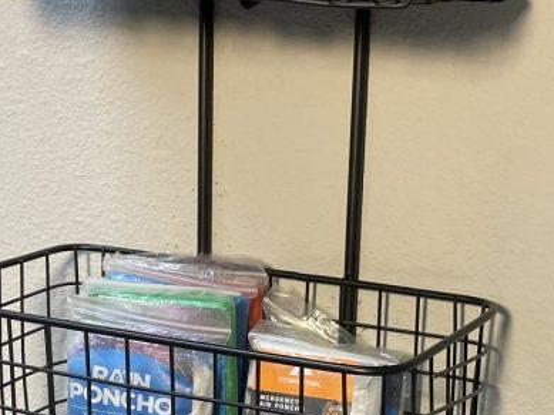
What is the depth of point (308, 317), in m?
0.935
